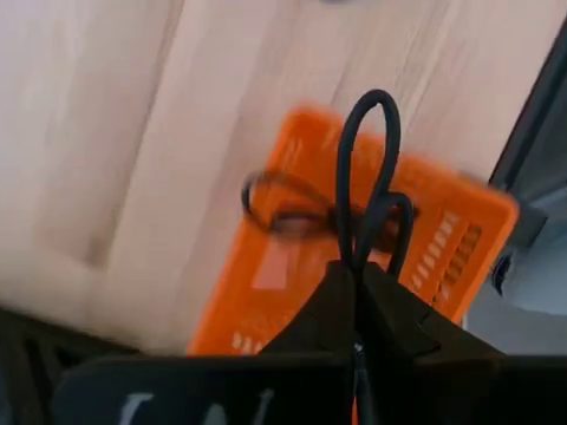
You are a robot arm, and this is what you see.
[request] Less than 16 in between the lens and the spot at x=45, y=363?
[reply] Yes.
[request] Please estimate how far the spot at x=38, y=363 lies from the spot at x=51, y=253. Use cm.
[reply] 6.7
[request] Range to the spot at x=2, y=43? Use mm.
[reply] 230
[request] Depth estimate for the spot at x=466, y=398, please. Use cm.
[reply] 4.1
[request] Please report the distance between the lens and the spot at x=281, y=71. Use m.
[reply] 0.226
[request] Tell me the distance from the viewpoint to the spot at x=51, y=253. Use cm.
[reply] 25.5
